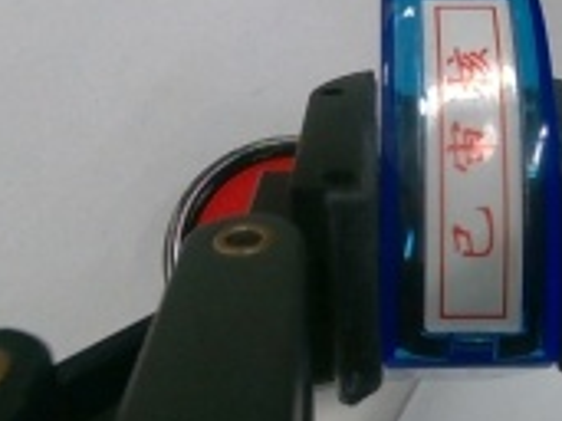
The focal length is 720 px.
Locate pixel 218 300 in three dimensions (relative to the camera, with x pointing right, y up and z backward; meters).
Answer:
(-0.006, -0.009, -0.069)

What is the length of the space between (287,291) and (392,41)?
41mm

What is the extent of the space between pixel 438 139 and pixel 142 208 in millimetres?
130

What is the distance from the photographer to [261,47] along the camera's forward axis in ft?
0.751

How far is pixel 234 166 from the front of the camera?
0.647 feet

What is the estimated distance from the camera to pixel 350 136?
93 mm

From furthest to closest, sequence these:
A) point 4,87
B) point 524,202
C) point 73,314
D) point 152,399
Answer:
point 4,87 → point 73,314 → point 524,202 → point 152,399

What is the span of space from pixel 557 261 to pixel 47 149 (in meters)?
0.162

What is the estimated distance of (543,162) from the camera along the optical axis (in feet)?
0.285

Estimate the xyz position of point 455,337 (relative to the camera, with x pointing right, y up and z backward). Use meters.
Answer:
(0.023, -0.016, -0.090)

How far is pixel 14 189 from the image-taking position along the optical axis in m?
0.208

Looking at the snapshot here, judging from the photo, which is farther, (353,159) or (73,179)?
(73,179)

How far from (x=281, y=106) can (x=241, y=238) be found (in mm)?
143

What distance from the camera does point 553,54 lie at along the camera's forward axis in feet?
0.758

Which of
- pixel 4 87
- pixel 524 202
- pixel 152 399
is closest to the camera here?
pixel 152 399

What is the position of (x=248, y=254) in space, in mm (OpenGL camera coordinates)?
(-3, -5, -76)

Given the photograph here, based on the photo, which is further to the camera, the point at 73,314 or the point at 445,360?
the point at 73,314

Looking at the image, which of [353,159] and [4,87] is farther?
[4,87]

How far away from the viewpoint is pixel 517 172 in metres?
0.087

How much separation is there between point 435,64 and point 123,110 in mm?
143

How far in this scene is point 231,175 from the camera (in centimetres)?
19.7

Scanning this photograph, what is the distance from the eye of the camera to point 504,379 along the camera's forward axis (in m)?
0.186
